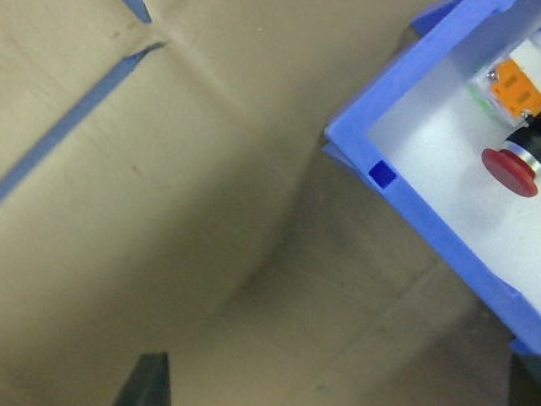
[INFO] camera range to the surface at 223,41 (centimeters): 35.8
[INFO] camera range to the surface at 405,21 (centimeters): 35.8
[INFO] measured depth of the surface at 328,54 (centimeters): 36.1
[INFO] depth to the surface at 310,304 (centimeters): 38.9
[INFO] the surface at 293,242 distance to camera (centimeters): 38.2
[INFO] range to the surface at 353,294 (centimeters): 38.9
[INFO] the surface at 188,311 distance to camera (centimeters): 38.9
